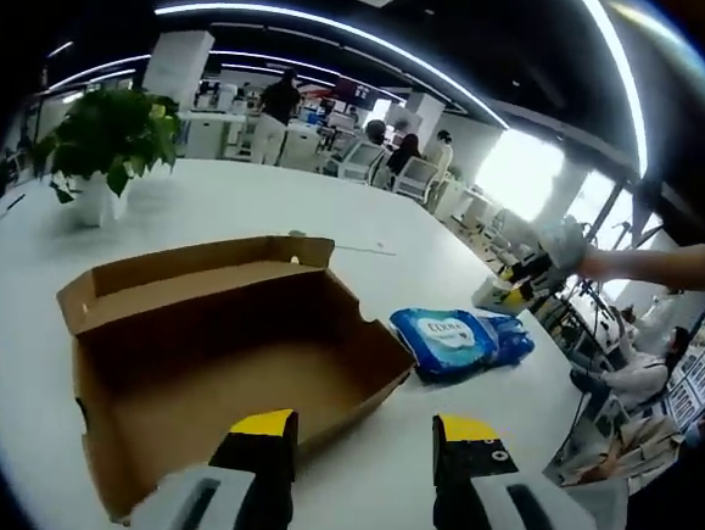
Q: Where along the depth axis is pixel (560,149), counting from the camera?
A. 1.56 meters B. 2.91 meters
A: B. 2.91 meters
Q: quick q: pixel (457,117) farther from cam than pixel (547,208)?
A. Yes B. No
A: A. Yes
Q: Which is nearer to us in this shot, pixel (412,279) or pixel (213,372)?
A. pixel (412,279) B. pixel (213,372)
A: B. pixel (213,372)
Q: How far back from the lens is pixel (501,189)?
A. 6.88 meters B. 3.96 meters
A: B. 3.96 meters
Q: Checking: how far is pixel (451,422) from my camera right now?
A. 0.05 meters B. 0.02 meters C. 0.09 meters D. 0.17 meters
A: C. 0.09 meters
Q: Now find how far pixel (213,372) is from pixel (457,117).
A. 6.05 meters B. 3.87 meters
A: A. 6.05 meters
